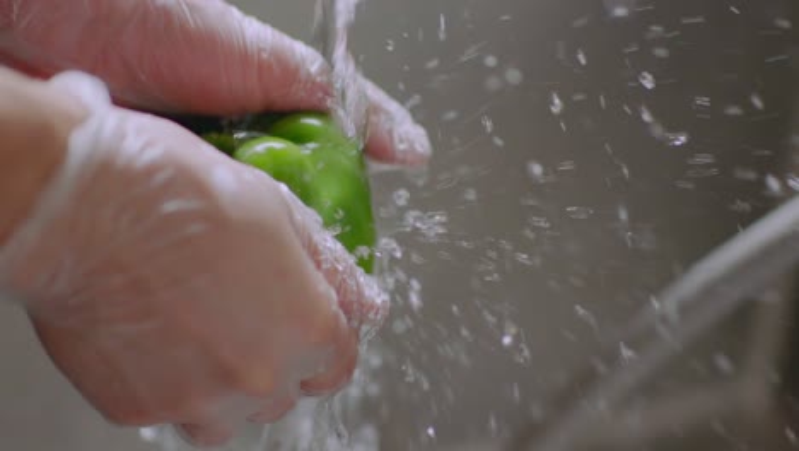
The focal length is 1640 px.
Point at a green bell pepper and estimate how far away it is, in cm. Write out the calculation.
Location: (311, 171)
Edges: (250, 118), (374, 228)
Size in pixels = sqrt((374 - 250)^2 + (228 - 118)^2) = 166 px
Actual size: about 6.5 cm
Distance from the camera = focal length * actual size / size in pixels = 1640 * 6.5 / 166 = 64.2 cm
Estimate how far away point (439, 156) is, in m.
0.849
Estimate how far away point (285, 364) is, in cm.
58.0
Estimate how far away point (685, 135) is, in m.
0.845
